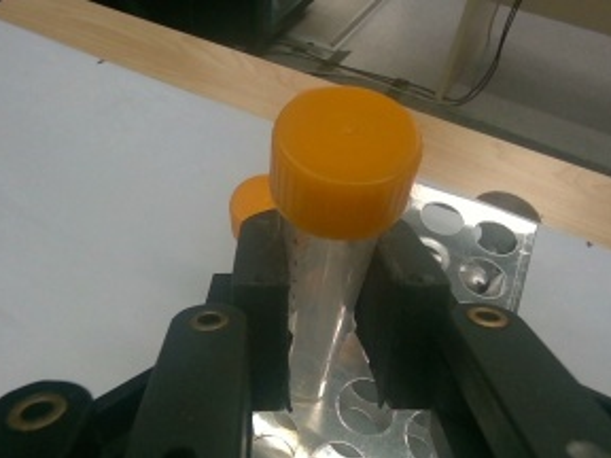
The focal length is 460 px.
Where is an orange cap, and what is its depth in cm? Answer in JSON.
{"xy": [346, 155], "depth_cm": 5.4}
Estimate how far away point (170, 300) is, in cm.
25.7
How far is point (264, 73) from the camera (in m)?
0.430
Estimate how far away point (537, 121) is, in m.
1.530
